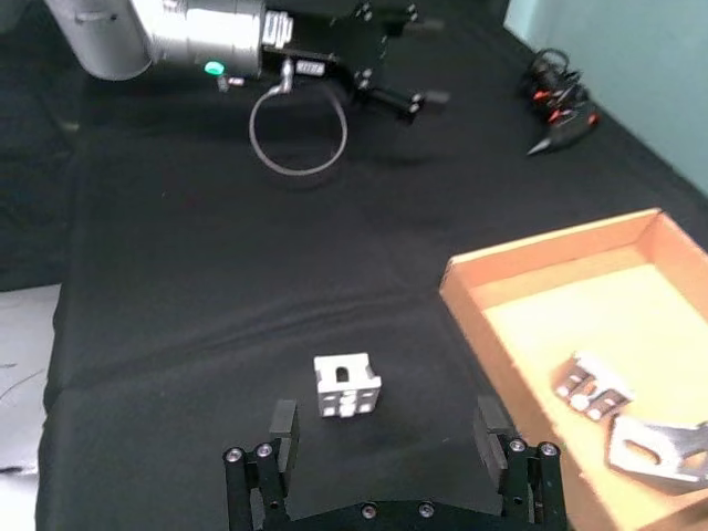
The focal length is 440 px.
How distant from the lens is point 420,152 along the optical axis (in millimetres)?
454

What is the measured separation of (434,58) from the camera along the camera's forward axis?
0.588m

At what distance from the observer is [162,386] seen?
0.276m

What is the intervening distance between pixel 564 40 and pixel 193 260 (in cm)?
95.5

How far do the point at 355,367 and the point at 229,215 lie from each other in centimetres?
17.7

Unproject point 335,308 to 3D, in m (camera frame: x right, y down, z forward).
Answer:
(-0.013, 0.031, 0.325)

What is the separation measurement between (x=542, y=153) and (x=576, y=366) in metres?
0.276

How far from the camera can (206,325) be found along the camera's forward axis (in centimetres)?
30.6

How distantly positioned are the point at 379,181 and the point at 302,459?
10.20 inches

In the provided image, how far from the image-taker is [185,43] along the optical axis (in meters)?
0.314

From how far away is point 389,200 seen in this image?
403 mm

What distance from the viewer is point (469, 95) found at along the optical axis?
533mm

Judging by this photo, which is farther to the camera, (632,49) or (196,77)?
(632,49)

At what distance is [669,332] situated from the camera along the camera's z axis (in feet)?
1.098

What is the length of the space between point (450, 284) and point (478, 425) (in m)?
0.175

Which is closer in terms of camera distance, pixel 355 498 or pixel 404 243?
pixel 355 498

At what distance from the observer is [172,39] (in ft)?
1.022

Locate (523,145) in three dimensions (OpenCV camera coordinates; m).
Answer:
(0.188, -0.133, 0.478)

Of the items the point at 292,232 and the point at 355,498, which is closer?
the point at 355,498

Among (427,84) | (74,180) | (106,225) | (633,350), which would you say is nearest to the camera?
(633,350)

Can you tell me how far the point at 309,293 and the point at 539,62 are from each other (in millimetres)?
401

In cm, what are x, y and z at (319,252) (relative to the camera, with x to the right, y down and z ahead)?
(-2.8, -1.1, 35.6)

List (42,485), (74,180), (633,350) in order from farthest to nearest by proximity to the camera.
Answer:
(74,180)
(633,350)
(42,485)
